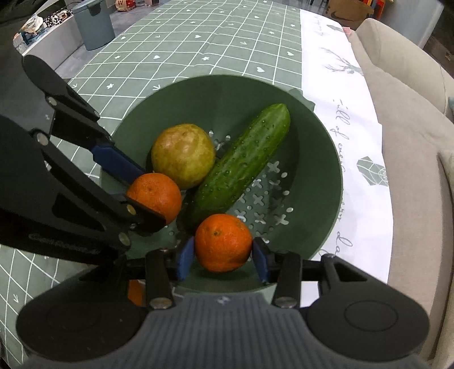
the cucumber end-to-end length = 14.5 centimeters
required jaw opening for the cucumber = 3.5 centimeters
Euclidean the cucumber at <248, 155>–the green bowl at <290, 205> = 7.2 centimeters
